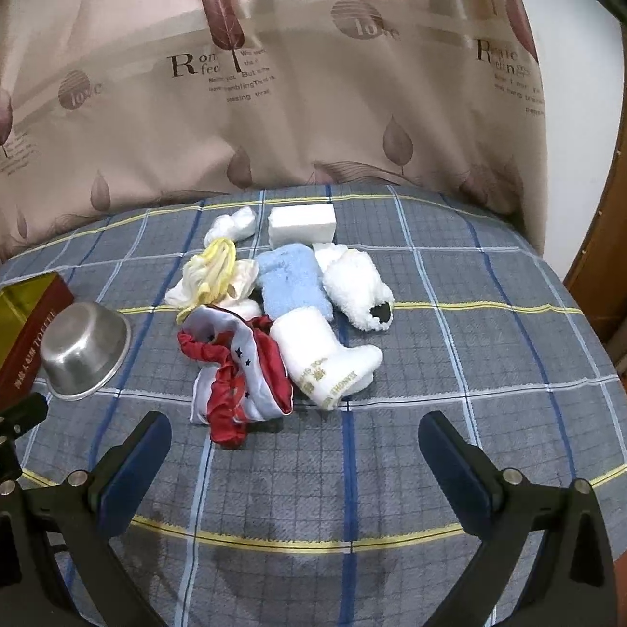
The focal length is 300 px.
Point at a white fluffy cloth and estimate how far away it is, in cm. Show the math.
Position in the image: (354, 286)
Edge pixels: (338, 258), (382, 330)
Span in the image = sqrt((382 - 338)**2 + (330 - 258)**2) = 84 px
True span ~ 7.6 cm
Depth = focal length * true span / span in the image = 300 * 7.6 / 84 = 27.1 cm
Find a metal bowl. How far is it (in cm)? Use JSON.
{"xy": [83, 347], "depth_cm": 23.6}
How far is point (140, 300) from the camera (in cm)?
32.7
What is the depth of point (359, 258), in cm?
26.4
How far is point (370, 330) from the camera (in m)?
0.260
